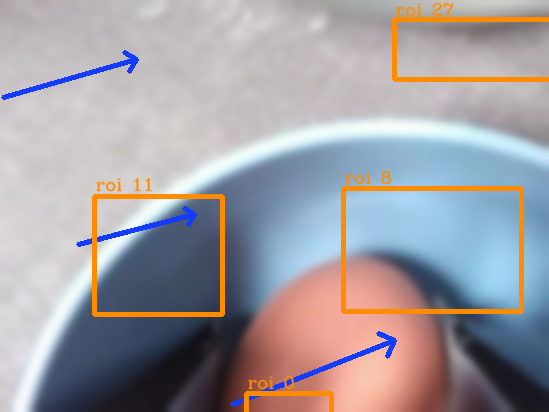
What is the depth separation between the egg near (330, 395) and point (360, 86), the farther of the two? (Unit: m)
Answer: 0.055
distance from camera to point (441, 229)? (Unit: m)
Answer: 0.120
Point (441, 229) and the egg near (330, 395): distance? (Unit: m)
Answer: 0.041
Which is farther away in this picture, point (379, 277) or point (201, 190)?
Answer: point (379, 277)
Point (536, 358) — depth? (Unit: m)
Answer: 0.123
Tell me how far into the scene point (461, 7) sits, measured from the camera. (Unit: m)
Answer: 0.123
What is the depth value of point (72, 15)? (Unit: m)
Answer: 0.187
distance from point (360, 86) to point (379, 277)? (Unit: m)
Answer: 0.061
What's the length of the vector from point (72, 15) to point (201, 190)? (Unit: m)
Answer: 0.113
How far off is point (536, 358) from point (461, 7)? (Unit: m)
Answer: 0.076
